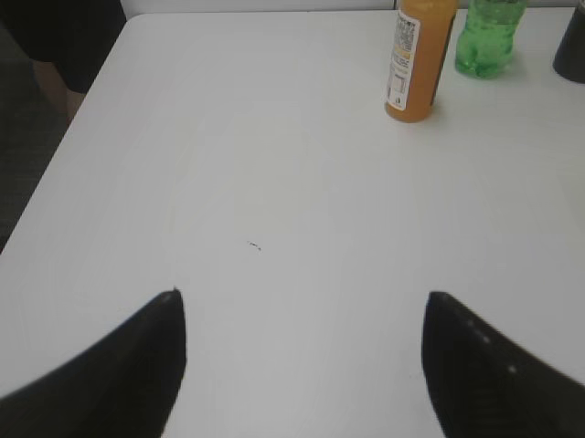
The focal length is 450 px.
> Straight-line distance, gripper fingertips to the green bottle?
0.438 meters
